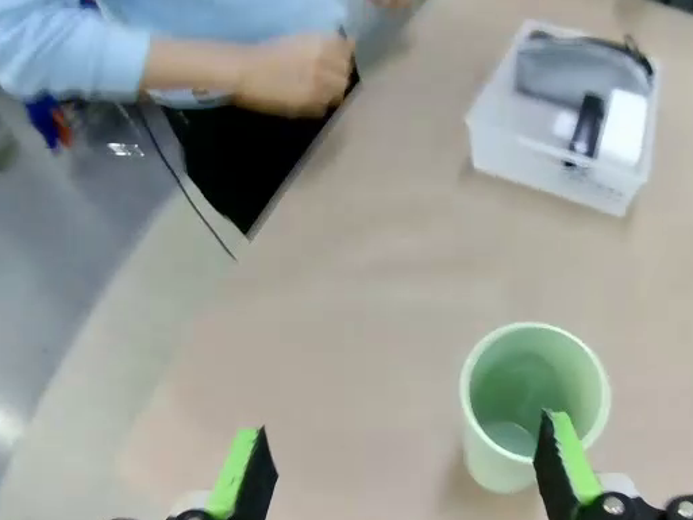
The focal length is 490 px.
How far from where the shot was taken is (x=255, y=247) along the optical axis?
1.846 ft

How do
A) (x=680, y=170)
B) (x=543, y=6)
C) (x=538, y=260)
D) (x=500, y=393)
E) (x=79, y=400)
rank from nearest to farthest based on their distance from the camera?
(x=500, y=393)
(x=538, y=260)
(x=680, y=170)
(x=543, y=6)
(x=79, y=400)

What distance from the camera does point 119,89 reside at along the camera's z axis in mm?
459

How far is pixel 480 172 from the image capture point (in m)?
0.58

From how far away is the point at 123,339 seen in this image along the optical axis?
1580 millimetres

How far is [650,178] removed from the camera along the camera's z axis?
538 millimetres

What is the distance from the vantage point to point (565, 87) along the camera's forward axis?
60.7 centimetres

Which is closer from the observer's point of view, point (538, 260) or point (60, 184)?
point (538, 260)

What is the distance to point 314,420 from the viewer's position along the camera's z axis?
0.43m

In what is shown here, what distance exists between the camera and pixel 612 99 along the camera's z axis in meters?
0.53

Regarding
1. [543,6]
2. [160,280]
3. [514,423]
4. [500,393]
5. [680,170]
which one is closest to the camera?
[500,393]

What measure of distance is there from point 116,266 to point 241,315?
146.3 cm

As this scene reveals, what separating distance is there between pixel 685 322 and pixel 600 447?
173mm

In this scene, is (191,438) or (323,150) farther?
(323,150)

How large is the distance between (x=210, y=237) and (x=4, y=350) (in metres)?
0.97

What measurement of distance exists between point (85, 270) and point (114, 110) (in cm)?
108.0

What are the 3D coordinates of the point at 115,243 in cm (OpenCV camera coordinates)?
(-92.2, -7.3, 181.2)

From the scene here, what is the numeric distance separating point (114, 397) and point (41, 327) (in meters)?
0.48

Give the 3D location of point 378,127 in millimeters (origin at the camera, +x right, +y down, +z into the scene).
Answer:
(43, -181, 651)

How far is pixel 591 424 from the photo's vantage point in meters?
0.26

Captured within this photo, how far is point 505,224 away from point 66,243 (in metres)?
1.90

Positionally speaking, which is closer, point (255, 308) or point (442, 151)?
point (255, 308)

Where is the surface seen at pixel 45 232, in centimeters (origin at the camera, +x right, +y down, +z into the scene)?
(-135.3, -13.6, 191.5)
